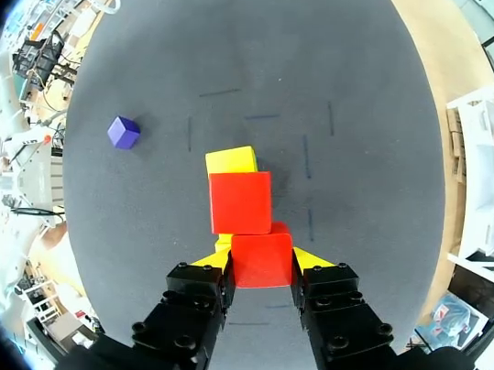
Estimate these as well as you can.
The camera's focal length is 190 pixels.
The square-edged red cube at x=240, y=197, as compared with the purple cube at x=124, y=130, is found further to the right in the image.
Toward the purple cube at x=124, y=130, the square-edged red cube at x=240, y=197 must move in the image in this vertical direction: up.
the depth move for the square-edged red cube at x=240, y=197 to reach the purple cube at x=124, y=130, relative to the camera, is farther
